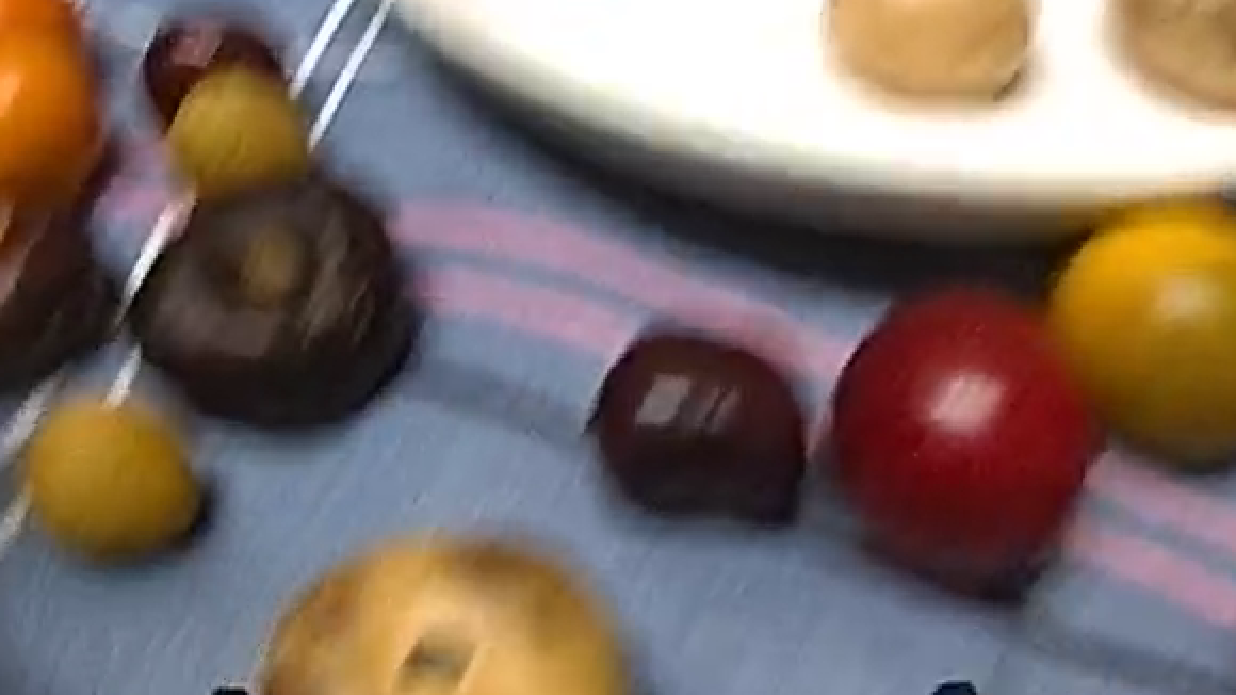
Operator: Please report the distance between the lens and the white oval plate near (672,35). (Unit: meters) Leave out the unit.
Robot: 0.268
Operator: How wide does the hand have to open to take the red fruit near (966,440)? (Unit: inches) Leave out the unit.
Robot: 1.4
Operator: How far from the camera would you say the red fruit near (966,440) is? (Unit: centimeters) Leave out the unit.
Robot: 16.7
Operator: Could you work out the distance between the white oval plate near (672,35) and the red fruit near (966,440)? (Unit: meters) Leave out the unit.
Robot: 0.133
